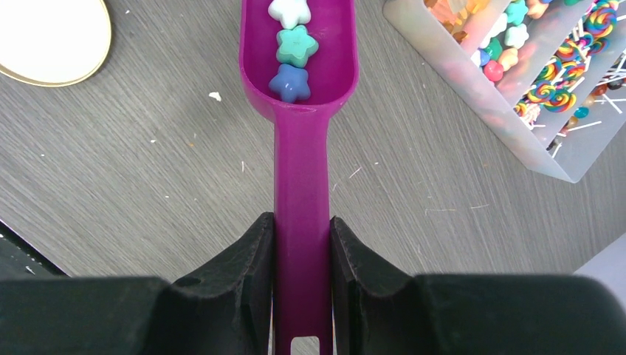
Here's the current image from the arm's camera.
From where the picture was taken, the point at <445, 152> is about thirty-six centimetres away.
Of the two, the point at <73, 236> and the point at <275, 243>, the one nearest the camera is the point at <275, 243>.
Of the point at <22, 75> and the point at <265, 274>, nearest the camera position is the point at <265, 274>.
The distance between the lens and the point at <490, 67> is thirty-two centimetres.
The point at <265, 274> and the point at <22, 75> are twenty-four centimetres apart.
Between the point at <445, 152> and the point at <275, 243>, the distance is twenty-nine centimetres.
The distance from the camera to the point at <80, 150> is twenty-five centimetres.
